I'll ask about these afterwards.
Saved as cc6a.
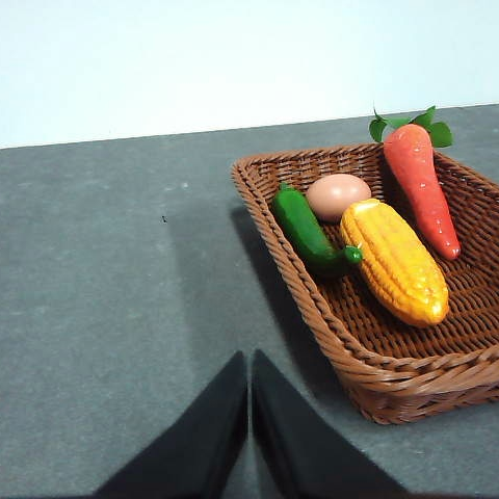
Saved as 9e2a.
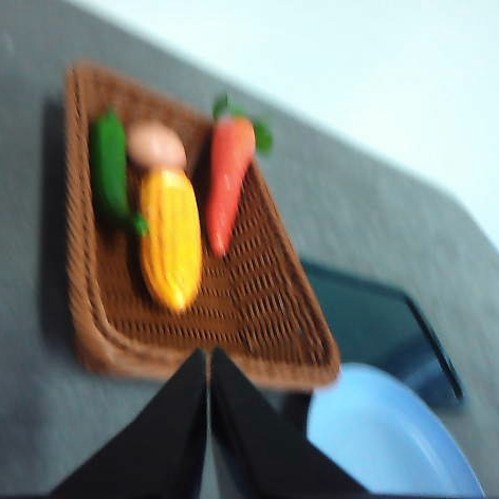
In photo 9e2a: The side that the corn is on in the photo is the left.
